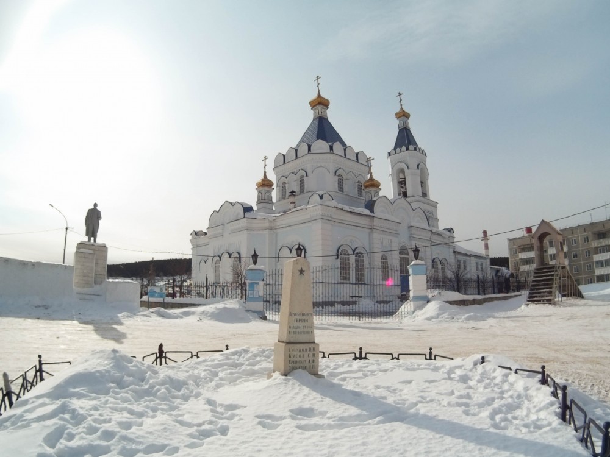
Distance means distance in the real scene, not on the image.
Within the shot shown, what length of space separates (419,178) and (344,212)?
492 inches

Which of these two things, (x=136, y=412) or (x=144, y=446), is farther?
(x=136, y=412)

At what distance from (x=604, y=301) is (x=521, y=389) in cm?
1513

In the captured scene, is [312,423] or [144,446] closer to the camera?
[144,446]

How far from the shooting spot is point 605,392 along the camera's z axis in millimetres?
4891

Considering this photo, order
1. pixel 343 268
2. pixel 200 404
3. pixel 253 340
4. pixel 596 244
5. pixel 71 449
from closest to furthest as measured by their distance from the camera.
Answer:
1. pixel 71 449
2. pixel 200 404
3. pixel 253 340
4. pixel 343 268
5. pixel 596 244

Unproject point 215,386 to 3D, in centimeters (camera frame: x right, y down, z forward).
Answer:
(-112, 197, 499)

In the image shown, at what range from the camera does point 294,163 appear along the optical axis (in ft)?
88.9

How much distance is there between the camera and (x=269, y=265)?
2364cm

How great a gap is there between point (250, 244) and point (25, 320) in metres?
14.1

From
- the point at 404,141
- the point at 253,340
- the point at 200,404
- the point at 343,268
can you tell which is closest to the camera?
the point at 200,404

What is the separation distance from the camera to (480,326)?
1272 cm

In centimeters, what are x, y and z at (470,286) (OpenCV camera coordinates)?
(1071, 373, 2581)

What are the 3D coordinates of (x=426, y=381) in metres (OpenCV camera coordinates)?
(1.56, 1.96, 5.13)

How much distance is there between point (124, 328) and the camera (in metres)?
11.2

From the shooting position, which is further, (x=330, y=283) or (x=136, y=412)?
(x=330, y=283)

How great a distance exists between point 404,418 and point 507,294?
62.8 ft

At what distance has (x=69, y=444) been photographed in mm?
2809

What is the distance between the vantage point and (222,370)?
220 inches

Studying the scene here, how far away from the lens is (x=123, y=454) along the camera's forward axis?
2.89m

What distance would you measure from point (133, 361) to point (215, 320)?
1015 centimetres

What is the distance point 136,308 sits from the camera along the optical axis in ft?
50.2

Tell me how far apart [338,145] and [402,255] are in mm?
8386
